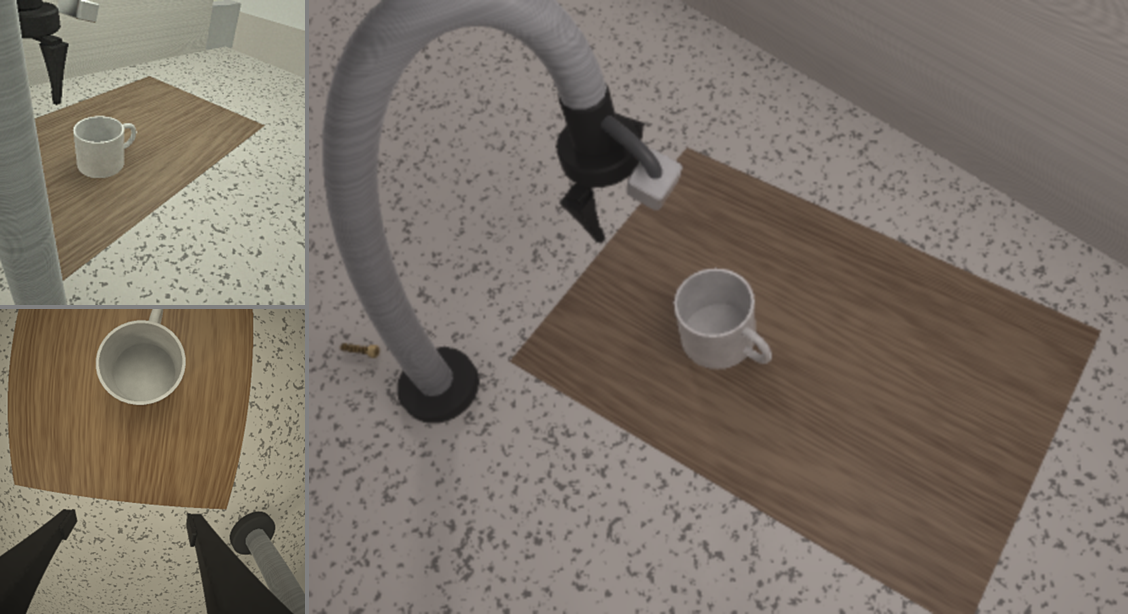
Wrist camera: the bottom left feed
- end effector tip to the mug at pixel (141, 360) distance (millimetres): 211
